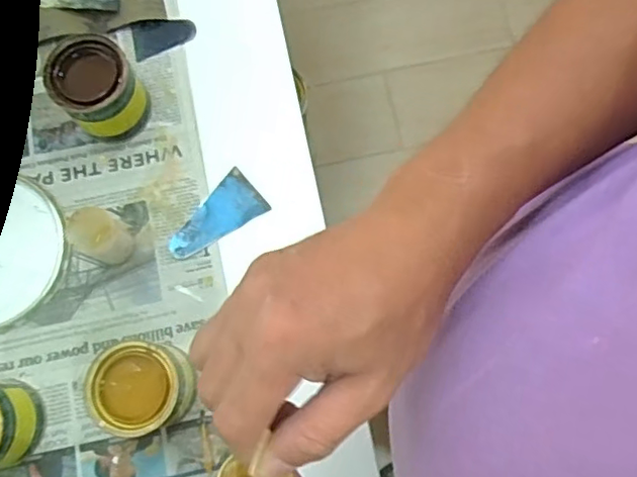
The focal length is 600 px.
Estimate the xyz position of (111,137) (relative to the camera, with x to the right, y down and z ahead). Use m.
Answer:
(-0.197, -0.096, 0.571)

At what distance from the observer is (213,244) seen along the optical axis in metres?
0.557

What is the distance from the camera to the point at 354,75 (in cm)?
138.3

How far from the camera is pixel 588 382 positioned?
0.221 m

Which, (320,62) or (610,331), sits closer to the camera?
(610,331)

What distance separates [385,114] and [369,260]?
3.839 feet

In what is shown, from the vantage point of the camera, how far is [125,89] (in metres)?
0.527

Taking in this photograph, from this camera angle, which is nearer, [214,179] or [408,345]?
[408,345]

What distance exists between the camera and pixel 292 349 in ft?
0.803

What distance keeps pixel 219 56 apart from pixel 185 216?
0.163 m

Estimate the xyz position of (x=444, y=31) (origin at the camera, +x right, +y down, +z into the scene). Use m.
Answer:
(0.304, -0.499, 1.446)

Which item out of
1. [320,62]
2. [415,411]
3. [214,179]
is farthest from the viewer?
[320,62]

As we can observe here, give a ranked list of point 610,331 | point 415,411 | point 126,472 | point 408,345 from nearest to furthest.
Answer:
point 610,331 → point 408,345 → point 415,411 → point 126,472

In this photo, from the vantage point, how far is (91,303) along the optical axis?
541 mm

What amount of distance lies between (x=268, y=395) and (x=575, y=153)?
0.189 meters

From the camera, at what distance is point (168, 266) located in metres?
0.549

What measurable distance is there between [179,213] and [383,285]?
13.43 inches

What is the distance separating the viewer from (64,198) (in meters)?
0.558

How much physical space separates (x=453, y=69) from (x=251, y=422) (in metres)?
1.319

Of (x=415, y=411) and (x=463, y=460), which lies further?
(x=415, y=411)

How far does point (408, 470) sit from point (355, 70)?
118.1 cm

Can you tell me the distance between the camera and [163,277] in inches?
21.56

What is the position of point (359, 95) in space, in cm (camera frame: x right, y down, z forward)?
(9.4, -33.0, 138.2)
